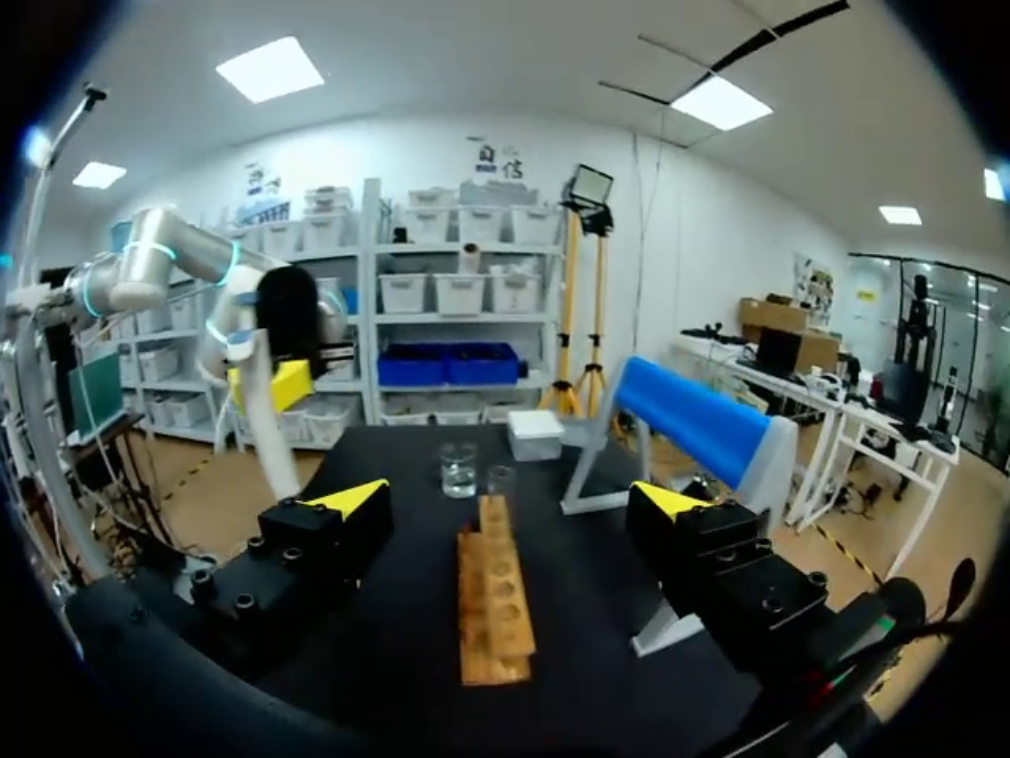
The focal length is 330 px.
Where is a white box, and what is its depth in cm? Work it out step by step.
Pixel: (461, 291)
Opposite edges: (437, 294), (483, 294)
Span in the image = 483 - 437 = 46 px
True span ≈ 25.8 cm
Distance = focal length × true span / span in the image = 330 × 25.8 / 46 = 185.1 cm
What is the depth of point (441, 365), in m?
1.902
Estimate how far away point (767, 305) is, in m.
2.478
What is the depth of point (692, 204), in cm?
249.3
